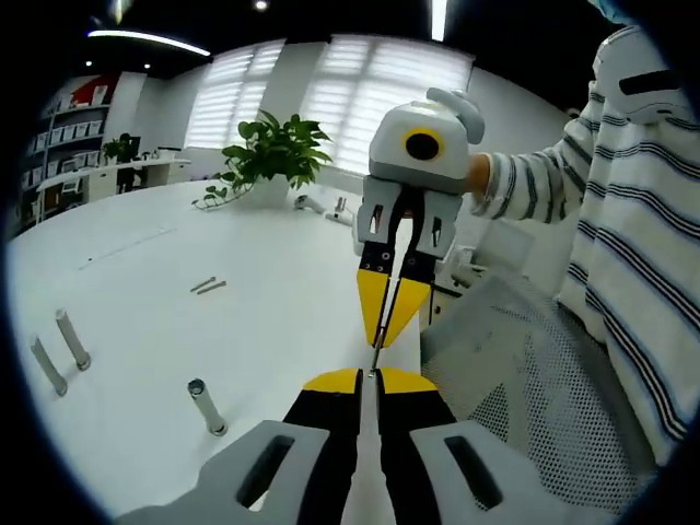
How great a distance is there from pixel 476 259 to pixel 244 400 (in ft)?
7.348

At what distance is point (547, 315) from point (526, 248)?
2259 mm

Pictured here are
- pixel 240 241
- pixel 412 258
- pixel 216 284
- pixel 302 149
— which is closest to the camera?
pixel 412 258

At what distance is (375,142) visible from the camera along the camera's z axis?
0.486 feet

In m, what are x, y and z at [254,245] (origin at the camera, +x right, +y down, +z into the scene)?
(-0.240, -0.047, 0.458)

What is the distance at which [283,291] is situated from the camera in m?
0.342

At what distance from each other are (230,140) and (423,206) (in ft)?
11.434

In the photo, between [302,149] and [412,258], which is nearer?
[412,258]

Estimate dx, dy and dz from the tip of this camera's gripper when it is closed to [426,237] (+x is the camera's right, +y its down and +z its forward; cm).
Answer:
(4.0, -8.0, 4.5)

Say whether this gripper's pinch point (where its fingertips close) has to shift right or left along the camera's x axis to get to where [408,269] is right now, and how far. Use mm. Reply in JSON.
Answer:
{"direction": "right", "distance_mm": 25}

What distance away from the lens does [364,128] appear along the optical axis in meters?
2.142

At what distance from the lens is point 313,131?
73.1cm

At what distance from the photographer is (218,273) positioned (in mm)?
323

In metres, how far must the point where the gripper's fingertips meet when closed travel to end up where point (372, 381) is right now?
0.134

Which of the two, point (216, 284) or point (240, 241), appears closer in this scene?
point (216, 284)

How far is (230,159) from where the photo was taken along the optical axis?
62.0cm

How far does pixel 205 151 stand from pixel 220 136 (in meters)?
0.347

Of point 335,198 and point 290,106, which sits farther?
point 290,106

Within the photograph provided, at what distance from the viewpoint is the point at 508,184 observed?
233 mm

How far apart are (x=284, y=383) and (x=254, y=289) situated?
172 millimetres

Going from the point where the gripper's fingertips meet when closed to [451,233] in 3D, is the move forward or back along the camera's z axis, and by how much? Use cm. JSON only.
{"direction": "forward", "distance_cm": 4.7}

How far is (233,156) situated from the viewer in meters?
0.621

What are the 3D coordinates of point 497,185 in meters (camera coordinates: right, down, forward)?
(0.159, -0.099, 0.235)

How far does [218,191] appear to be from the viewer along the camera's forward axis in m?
0.578

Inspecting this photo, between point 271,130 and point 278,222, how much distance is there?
0.369 m

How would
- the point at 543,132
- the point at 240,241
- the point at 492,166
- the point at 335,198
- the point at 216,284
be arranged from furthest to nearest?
1. the point at 543,132
2. the point at 335,198
3. the point at 240,241
4. the point at 216,284
5. the point at 492,166

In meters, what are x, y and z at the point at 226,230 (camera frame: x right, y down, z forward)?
(-0.339, -0.091, 0.489)
